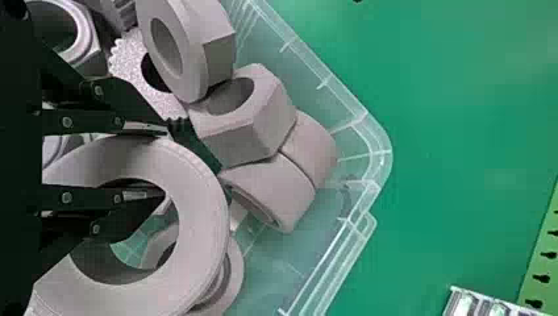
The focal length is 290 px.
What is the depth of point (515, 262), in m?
0.528
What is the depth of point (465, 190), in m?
0.508
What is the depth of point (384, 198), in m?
0.443
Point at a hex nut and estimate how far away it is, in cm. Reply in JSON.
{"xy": [242, 119], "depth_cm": 23.0}
